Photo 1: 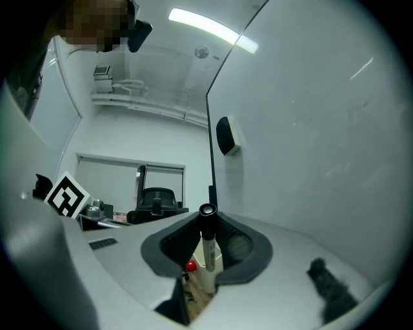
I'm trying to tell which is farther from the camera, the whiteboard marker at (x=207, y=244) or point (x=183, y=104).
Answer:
point (x=183, y=104)
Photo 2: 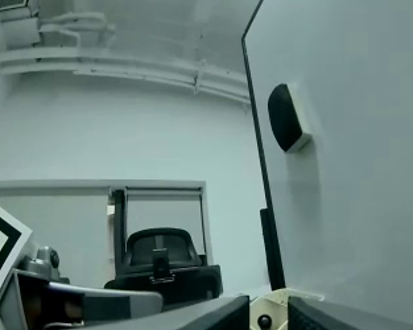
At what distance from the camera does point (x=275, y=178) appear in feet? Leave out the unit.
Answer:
1.2
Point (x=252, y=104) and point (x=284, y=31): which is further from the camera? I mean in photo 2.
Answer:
point (x=252, y=104)
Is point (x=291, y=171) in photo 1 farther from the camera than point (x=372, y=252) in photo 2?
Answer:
No
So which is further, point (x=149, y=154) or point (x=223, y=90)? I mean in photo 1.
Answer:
point (x=149, y=154)
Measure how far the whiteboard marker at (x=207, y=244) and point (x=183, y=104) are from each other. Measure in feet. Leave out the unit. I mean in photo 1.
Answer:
9.4
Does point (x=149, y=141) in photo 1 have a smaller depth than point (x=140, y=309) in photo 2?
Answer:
No
